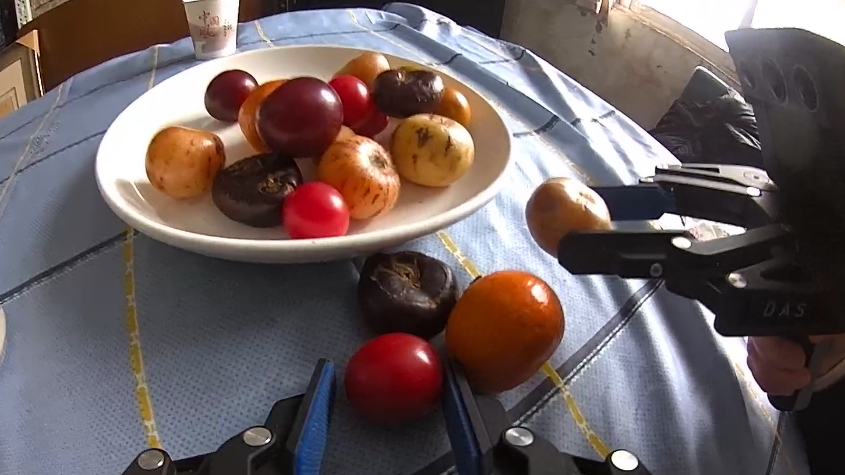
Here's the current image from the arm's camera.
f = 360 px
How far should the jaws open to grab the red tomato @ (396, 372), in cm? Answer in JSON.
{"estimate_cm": 3}
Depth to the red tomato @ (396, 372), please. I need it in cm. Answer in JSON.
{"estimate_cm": 11}
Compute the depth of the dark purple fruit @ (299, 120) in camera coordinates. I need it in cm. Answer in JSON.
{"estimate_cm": 14}
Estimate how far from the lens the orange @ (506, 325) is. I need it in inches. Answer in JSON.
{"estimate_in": 4}
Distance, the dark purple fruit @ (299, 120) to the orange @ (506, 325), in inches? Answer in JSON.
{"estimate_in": 5}
